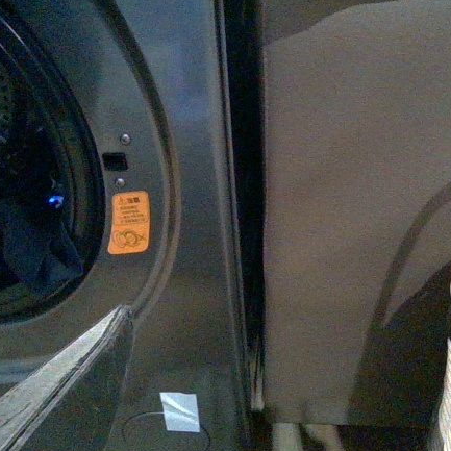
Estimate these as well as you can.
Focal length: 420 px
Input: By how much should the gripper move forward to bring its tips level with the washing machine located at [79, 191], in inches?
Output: 9.1 inches
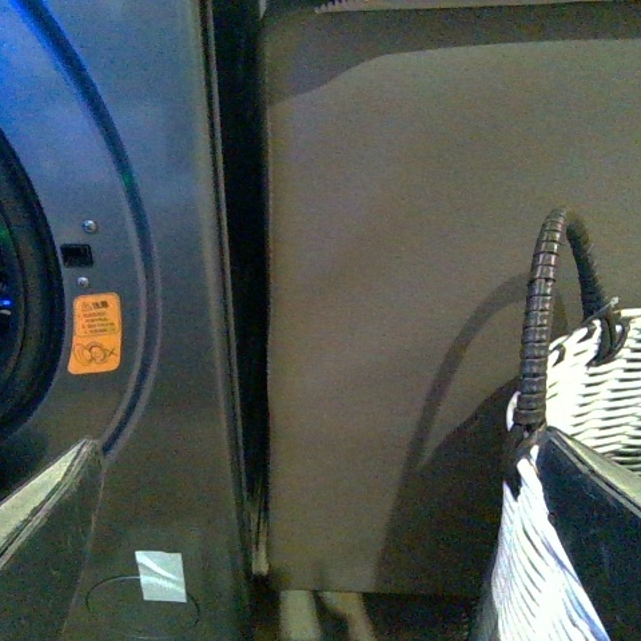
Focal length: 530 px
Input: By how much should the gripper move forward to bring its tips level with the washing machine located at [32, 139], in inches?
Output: 8.8 inches
